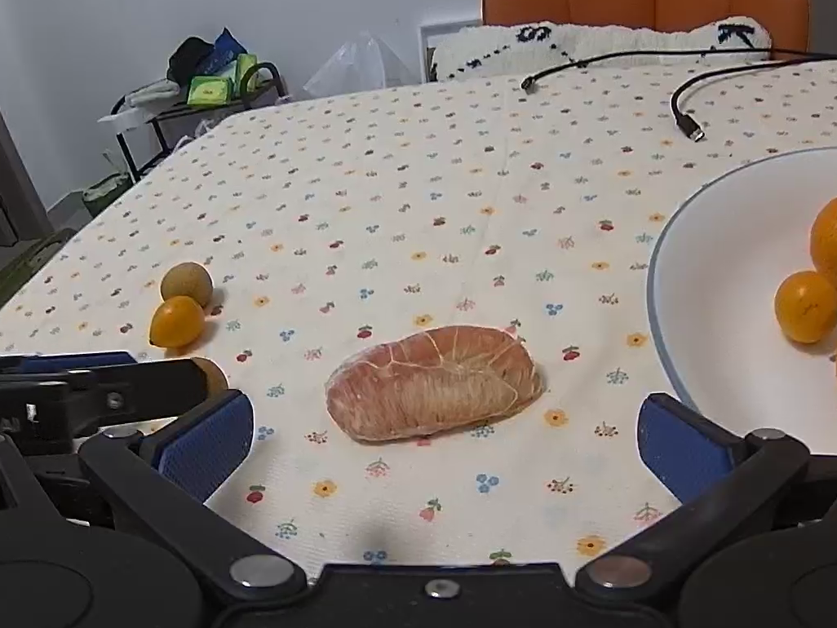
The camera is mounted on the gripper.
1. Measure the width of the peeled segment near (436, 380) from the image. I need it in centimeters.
3.5 centimeters, roughly.
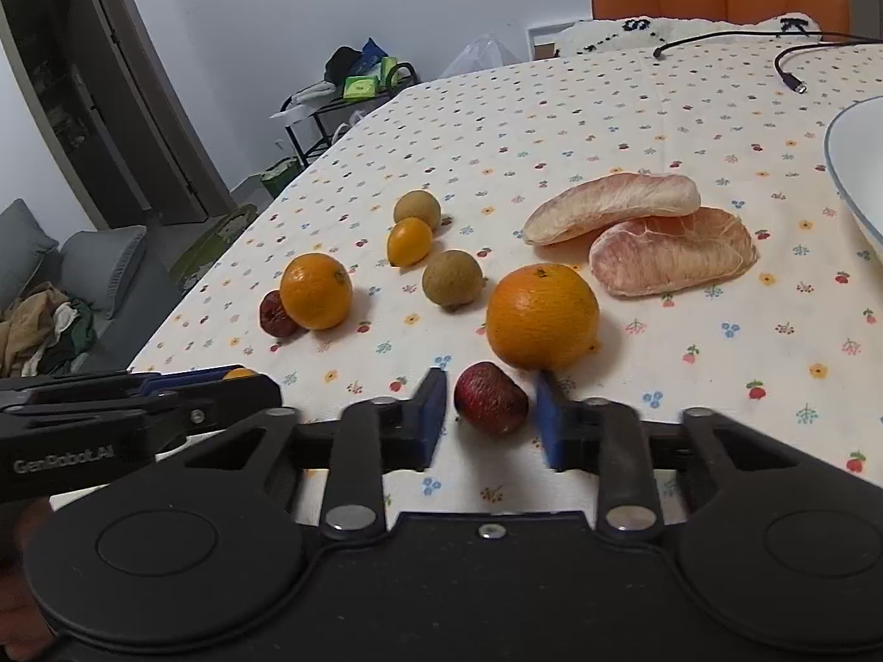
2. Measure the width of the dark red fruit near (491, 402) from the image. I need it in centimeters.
2.7 centimeters, roughly.
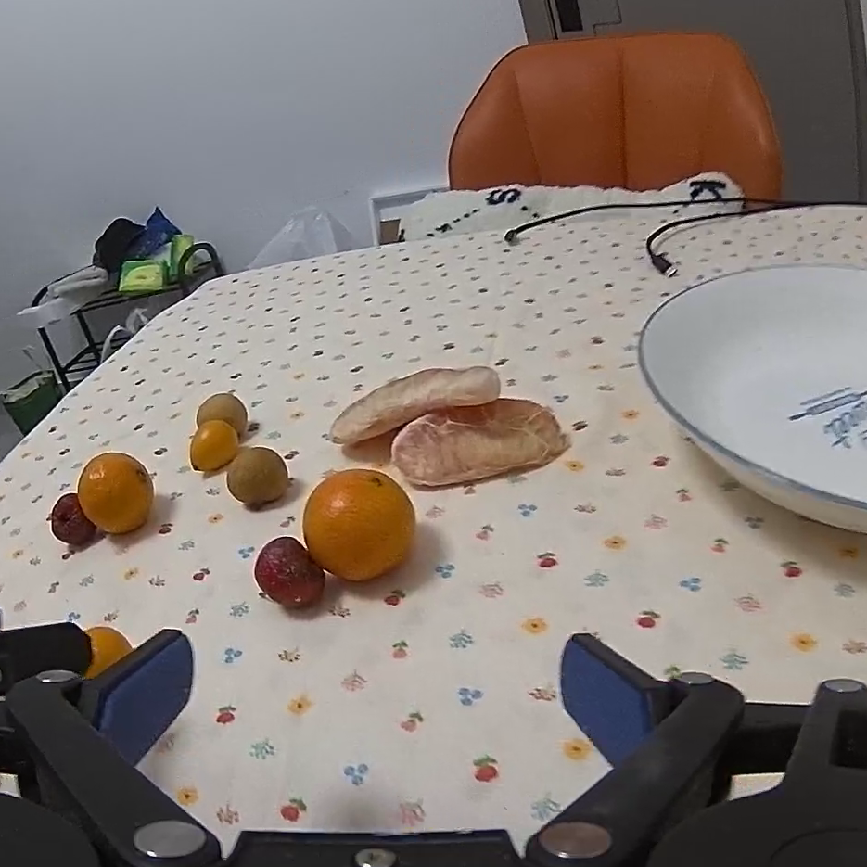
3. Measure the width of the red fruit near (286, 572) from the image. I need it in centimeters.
2.8 centimeters, roughly.
